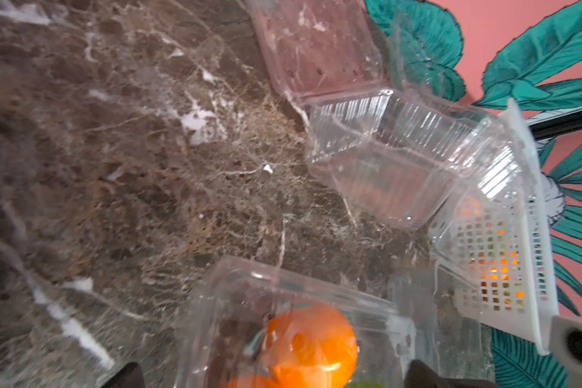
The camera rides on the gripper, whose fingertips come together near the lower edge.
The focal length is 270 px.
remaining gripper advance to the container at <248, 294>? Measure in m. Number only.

0.087

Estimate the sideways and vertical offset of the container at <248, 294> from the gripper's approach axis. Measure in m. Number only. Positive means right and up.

[-0.017, -0.041]

